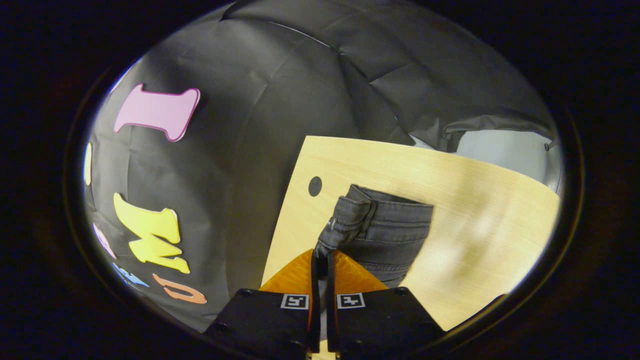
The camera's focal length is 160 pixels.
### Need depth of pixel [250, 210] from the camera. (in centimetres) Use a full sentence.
From the lens, pixel [250, 210] is about 51.4 cm away.

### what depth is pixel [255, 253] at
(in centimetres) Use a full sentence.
Relative to the camera, pixel [255, 253] sits at a depth of 58.3 cm.

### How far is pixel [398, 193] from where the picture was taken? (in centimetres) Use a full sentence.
Looking through the camera, pixel [398, 193] is about 24.9 cm away.

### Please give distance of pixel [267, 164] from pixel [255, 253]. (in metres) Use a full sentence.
The real-world distance between pixel [267, 164] and pixel [255, 253] is approximately 0.415 m.

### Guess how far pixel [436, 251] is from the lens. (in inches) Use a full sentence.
Pixel [436, 251] is at a depth of 6.8 in.

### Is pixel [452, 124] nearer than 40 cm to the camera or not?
no

